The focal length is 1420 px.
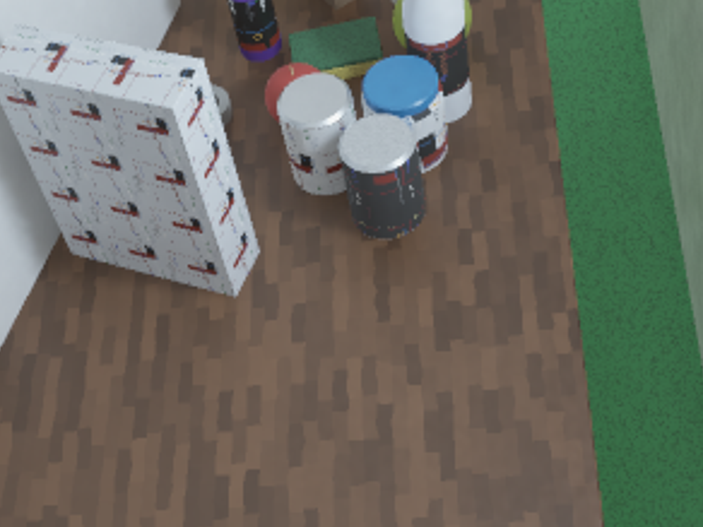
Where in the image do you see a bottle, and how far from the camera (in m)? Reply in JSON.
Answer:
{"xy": [436, 18], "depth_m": 1.399}

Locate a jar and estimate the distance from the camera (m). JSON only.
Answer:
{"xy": [410, 102], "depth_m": 1.397}

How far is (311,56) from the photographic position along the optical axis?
1564mm

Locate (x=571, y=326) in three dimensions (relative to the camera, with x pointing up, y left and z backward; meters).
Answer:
(-0.059, -0.202, -1.342)

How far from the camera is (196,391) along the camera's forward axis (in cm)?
135.0

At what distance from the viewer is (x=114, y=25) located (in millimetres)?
1532

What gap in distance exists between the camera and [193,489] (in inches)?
50.60

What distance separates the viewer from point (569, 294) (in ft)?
4.473

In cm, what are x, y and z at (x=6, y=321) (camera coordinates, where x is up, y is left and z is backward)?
(-5.8, 35.1, -141.4)

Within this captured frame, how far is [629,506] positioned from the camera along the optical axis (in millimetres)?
1968

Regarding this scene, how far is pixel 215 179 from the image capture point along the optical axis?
130.4 centimetres

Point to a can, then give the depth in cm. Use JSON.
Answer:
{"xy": [384, 176], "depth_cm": 135.0}

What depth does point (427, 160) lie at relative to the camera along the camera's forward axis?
4.779 ft
